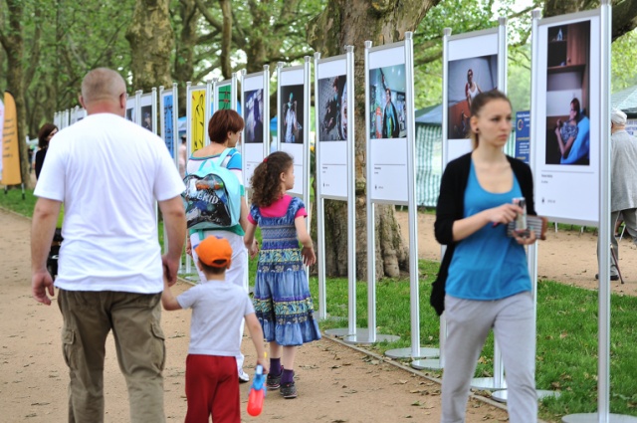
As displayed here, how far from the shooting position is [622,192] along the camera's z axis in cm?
1304

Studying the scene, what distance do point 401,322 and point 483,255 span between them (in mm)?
5583

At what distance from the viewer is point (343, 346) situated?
930cm

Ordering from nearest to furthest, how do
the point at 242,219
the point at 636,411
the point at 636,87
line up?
the point at 636,411
the point at 242,219
the point at 636,87

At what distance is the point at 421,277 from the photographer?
14391 millimetres

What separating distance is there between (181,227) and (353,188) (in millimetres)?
4535

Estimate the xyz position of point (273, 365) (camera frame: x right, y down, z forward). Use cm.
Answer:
(-32, 108, 768)

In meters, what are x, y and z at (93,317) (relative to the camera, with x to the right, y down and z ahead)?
(-1.04, 0.48, 5.04)

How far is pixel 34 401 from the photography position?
7.48 meters

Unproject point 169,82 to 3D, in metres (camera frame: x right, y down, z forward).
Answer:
(-3.25, -2.82, 23.89)

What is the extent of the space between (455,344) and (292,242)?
262cm

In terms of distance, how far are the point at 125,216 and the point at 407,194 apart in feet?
13.1

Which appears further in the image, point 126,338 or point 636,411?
point 636,411

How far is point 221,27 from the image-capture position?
28906 mm

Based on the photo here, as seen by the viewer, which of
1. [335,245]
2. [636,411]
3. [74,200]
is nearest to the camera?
[74,200]

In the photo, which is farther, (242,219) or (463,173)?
(242,219)

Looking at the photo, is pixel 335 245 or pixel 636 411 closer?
pixel 636 411

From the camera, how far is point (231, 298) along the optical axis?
218 inches

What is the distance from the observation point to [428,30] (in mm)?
26594

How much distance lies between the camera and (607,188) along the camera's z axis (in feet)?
19.8

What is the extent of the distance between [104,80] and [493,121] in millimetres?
1798

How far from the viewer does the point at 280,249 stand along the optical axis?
7523 millimetres

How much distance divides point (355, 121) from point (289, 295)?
18.8 ft
